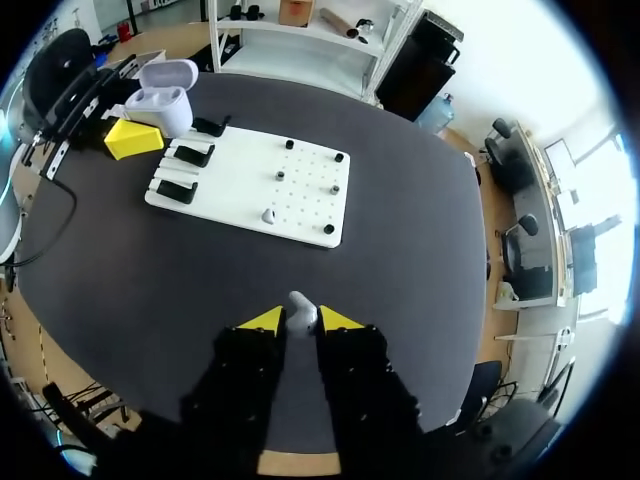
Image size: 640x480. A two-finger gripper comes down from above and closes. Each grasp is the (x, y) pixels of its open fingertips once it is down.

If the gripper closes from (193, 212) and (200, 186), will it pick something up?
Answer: Yes

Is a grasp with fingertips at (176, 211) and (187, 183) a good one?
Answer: Yes

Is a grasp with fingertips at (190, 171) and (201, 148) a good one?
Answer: Yes

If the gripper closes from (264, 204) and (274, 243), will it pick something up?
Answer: Yes

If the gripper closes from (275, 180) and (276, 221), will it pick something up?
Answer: No

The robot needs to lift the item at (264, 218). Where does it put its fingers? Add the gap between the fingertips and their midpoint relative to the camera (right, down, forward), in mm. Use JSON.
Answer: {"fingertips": [[254, 224], [281, 222]], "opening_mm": 35, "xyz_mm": [-51, -13, 268]}

